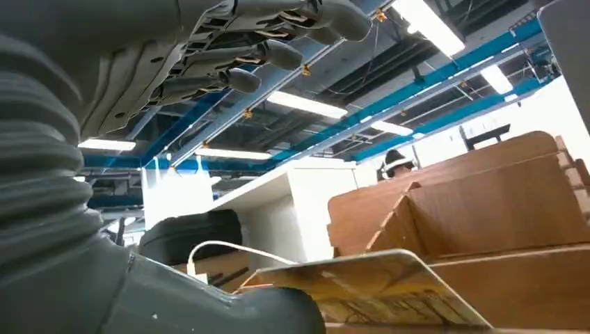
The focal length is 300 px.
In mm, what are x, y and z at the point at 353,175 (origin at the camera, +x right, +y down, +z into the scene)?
(123, 16, 687)

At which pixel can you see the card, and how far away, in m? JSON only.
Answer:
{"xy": [376, 282], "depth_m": 0.077}

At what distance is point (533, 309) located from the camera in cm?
9.9

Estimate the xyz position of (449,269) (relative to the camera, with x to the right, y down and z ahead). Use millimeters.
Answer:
(60, 40, 118)

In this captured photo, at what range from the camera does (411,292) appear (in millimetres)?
77

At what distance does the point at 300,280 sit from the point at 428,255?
155mm

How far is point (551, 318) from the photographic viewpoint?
0.316 feet

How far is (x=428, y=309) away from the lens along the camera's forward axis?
0.083m

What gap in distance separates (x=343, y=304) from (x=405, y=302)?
23 mm

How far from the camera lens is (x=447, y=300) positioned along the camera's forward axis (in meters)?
0.075

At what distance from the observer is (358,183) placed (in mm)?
687

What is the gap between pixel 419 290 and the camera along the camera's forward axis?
0.244 feet

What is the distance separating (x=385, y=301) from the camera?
86 millimetres
